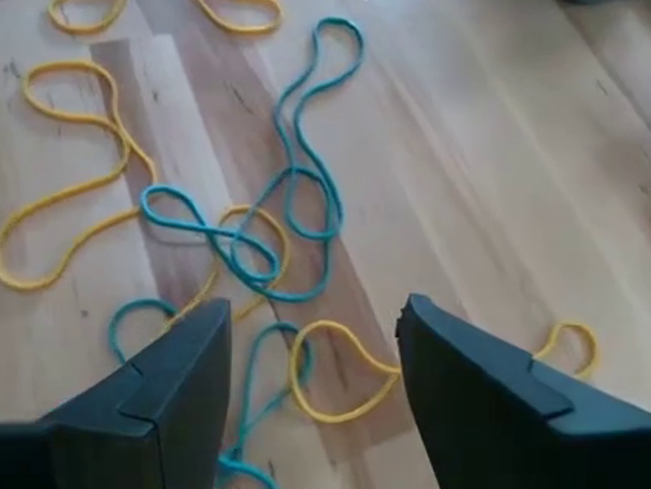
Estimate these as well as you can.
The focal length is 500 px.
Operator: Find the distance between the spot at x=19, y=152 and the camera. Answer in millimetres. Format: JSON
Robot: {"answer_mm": 213}
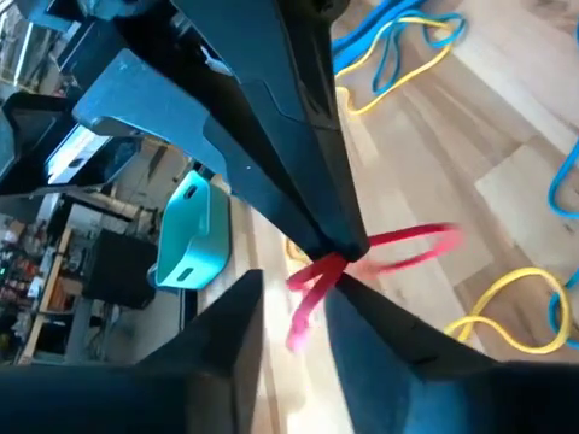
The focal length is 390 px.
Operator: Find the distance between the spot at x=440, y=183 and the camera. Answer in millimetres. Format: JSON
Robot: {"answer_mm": 267}
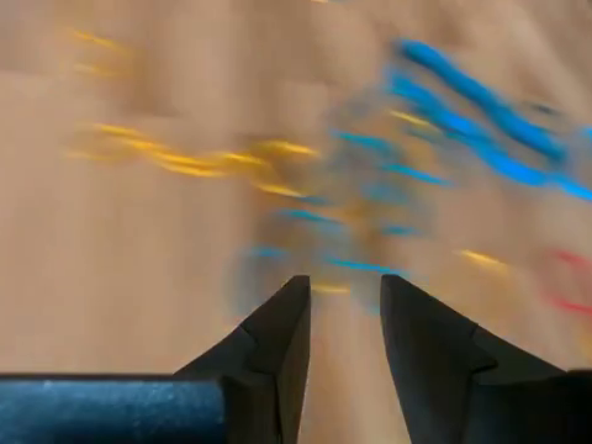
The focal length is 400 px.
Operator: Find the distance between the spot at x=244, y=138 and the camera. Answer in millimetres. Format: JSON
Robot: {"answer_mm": 270}
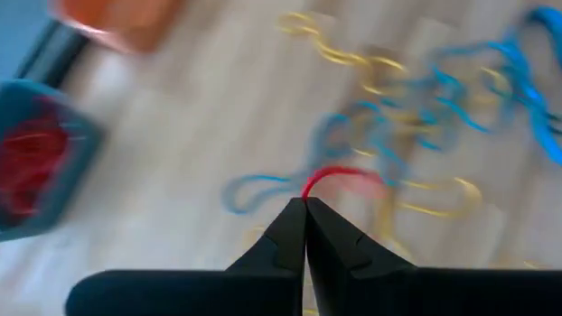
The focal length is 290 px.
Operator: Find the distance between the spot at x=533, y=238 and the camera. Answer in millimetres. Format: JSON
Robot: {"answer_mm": 246}
